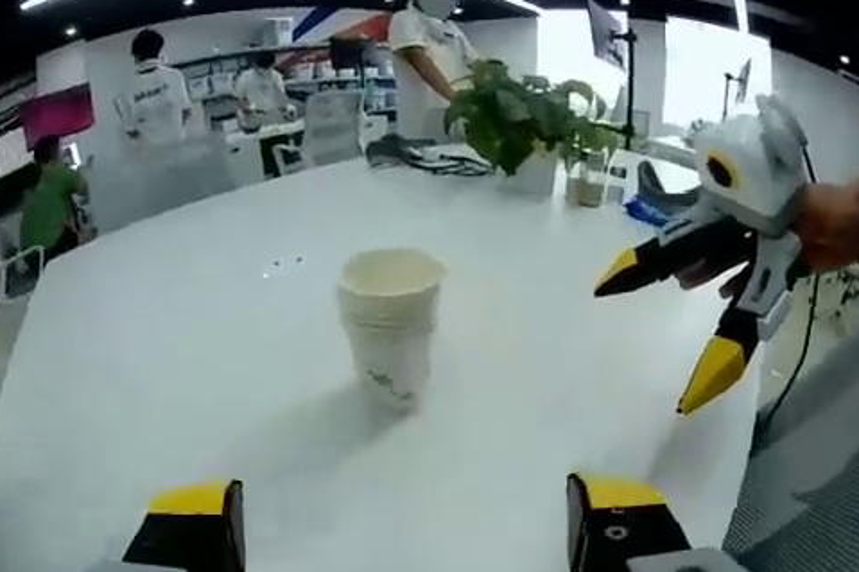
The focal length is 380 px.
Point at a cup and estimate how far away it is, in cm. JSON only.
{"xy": [395, 368], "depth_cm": 27.5}
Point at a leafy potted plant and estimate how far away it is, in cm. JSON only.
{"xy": [529, 122], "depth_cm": 69.2}
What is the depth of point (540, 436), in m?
0.271
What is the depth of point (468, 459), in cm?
25.7
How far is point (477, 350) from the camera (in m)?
0.363
